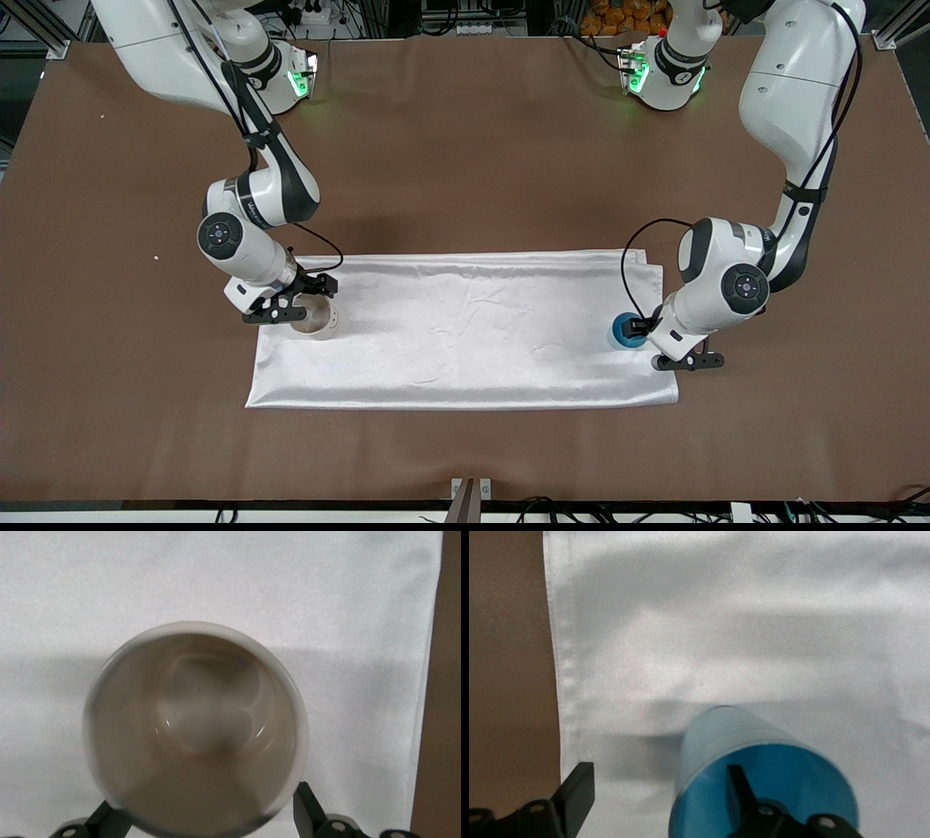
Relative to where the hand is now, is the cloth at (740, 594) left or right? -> Right for the cloth at (740, 594).
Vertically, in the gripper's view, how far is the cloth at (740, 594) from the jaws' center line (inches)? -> Shift 4.1 in up to line up.
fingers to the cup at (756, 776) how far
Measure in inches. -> It measures 2.6 in.
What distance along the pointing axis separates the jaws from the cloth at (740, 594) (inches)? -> Something like 1.1 in.
